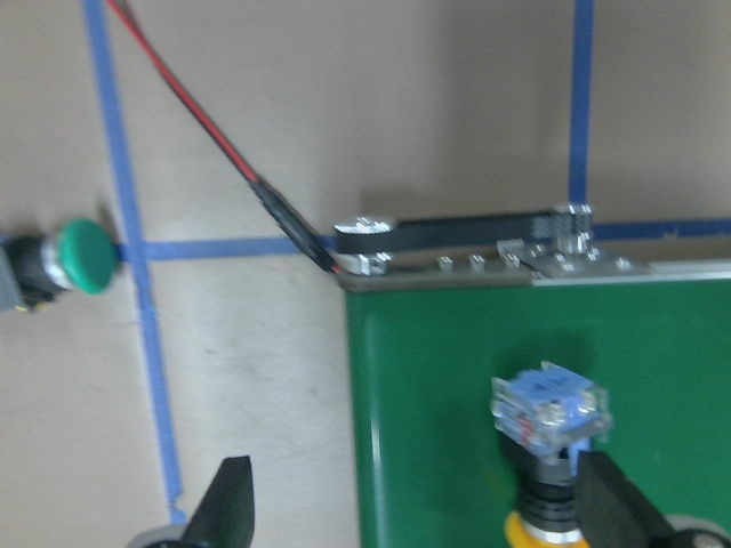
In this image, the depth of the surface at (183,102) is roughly 267 mm.
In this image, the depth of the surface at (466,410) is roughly 235 mm.
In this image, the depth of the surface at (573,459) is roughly 218 mm.
